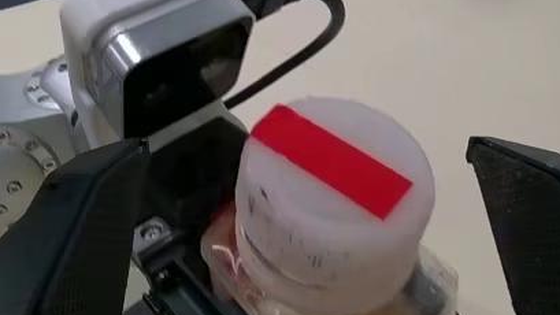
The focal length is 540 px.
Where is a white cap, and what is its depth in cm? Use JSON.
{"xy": [333, 259], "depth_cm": 9.7}
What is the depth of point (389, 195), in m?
0.101
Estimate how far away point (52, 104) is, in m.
0.203
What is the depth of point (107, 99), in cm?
14.3
